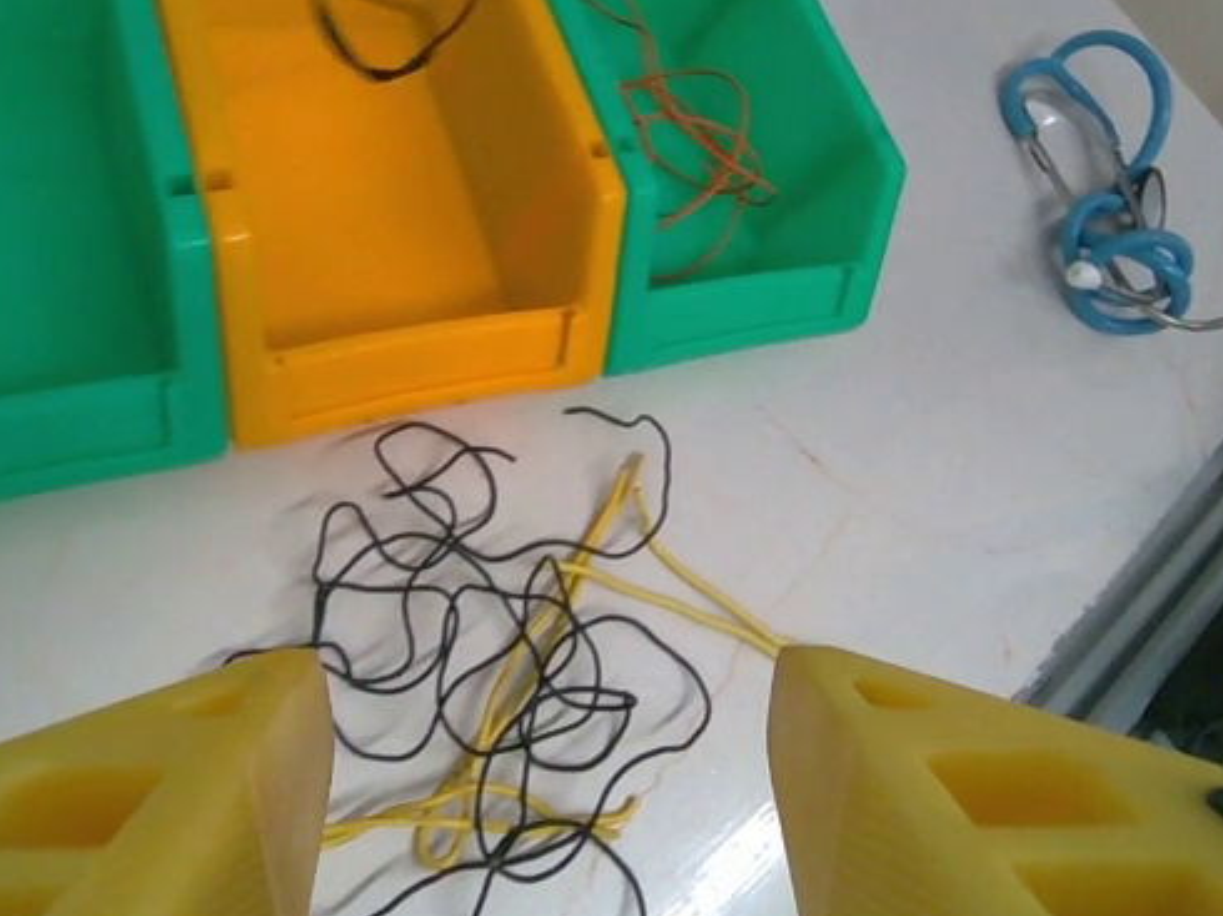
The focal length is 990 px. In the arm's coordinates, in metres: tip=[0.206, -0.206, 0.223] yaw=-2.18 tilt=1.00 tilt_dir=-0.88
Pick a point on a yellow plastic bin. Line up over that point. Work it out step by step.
Yellow plastic bin: at (418, 228)
Going straight down, the gripper lands at: (262, 805)
Offset right in the picture ≈ 0.032 m
Offset up in the picture ≈ 0.189 m
Picture right, in the arm's axes = (cos(yaw), sin(yaw)) = (cos(-2.18), sin(-2.18)) = (-0.572, -0.820)
Picture up, in the arm's axes = (-sin(yaw), cos(yaw)) = (0.820, -0.572)
Move = offset right × picture right + offset up × picture up = 0.032 × (-0.572, -0.820) + 0.189 × (0.820, -0.572) = (0.137, -0.134) m
Goal = tip + move = (0.206, -0.206) + (0.137, -0.134) = (0.343, -0.340) m
Length of the move = √(0.137² + (-0.134)²) = 0.192 m
Lined up before the move (within 0.02 m)? 0.192 ≥ 0.02, so no
